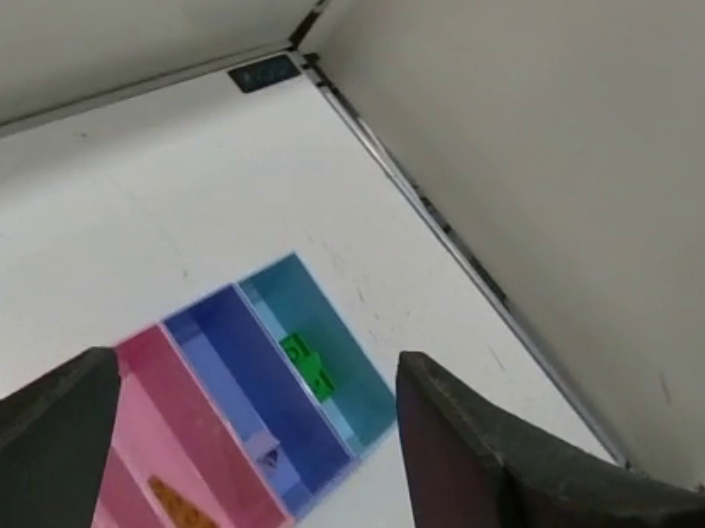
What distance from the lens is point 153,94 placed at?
2.168ft

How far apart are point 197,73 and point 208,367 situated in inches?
13.41

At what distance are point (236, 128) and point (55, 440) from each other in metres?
0.632

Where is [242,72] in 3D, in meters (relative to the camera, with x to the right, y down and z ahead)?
(-0.127, -0.218, 0.758)

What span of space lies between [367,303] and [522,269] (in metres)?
0.280

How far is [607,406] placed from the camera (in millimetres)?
900

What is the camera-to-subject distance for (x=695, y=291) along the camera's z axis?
78.0 centimetres

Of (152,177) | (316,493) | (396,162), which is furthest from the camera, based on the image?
(396,162)

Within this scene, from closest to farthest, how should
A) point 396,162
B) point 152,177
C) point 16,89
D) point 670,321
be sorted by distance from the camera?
point 16,89, point 152,177, point 670,321, point 396,162

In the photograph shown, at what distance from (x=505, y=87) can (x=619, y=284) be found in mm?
268

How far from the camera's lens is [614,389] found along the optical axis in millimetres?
885

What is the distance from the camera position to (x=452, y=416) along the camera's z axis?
4.04 inches

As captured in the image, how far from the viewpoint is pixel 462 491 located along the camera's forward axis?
9.4cm

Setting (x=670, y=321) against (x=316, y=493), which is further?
(x=670, y=321)

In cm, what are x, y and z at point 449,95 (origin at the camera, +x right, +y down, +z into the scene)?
(11.7, -20.6, 84.6)

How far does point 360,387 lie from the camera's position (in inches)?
22.67

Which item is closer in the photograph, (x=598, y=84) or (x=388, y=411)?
(x=388, y=411)

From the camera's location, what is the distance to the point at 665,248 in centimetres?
78.0

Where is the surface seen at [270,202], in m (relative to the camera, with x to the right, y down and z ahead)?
(-0.085, -0.062, 0.684)

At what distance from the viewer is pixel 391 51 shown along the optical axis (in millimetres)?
862

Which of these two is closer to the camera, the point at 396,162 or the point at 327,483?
the point at 327,483

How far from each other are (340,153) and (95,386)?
0.680 m

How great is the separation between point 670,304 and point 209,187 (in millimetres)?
539
